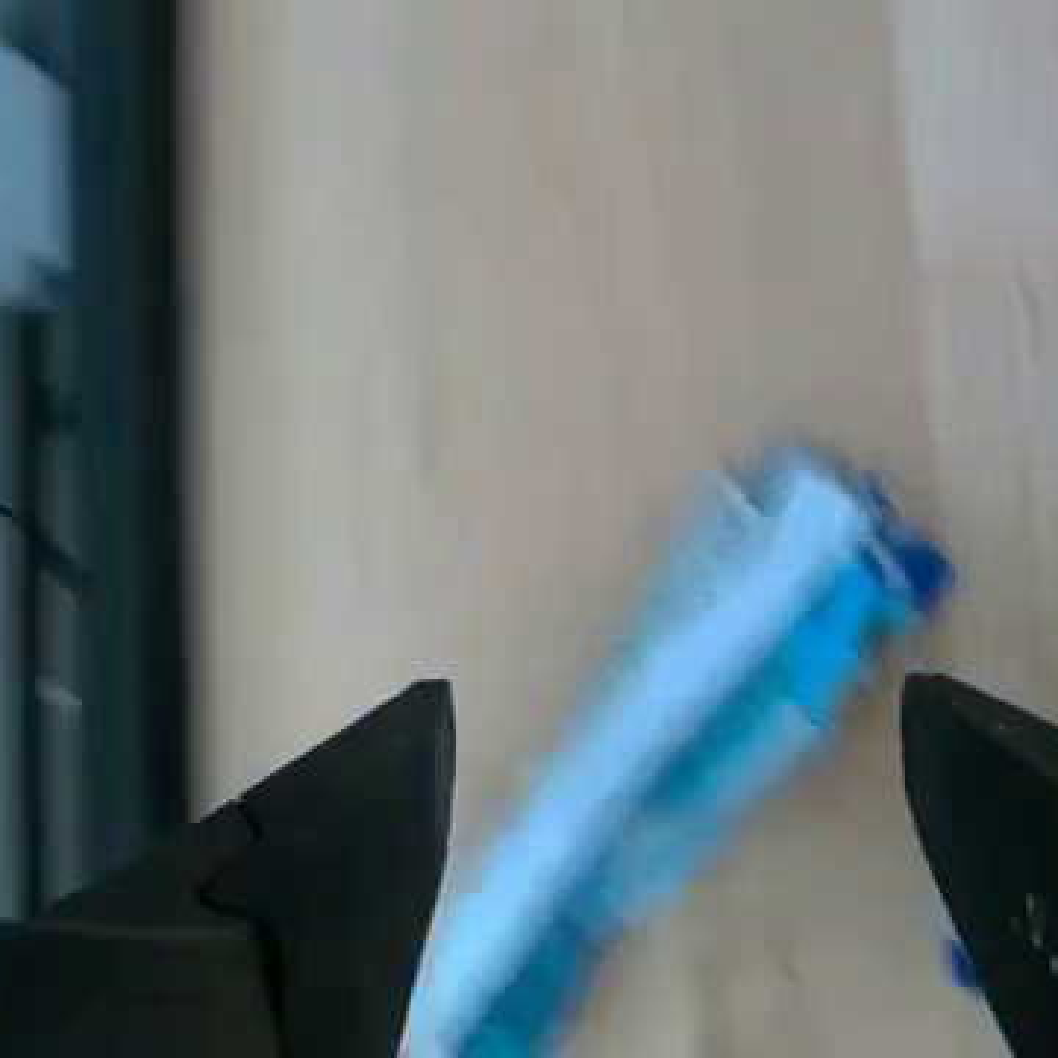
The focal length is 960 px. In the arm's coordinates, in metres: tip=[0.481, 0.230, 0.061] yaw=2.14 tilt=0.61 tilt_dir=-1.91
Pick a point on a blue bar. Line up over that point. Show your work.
Blue bar: at (665, 739)
Going straight down, the gripper lands at: (769, 689)
Offset right in the picture: about -0.017 m
Offset up in the picture: about -0.008 m
Picture right, in the arm's axes = (cos(yaw), sin(yaw)) = (cos(2.14), sin(2.14)) = (-0.539, 0.842)
Picture up, in the arm's axes = (-sin(yaw), cos(yaw)) = (-0.842, -0.539)
Move = offset right * picture right + offset up * picture up = -0.017 * (-0.539, 0.842) + (-0.008) * (-0.842, -0.539) = (0.016, -0.010) m
Goal = tip + move = (0.481, 0.230) + (0.016, -0.010) = (0.497, 0.220) m
Distance to move = sqrt(0.016^2 + (-0.010)^2) = 0.019 m
Lined up already (within 0.02 m)? 0.019 < 0.02, so yes
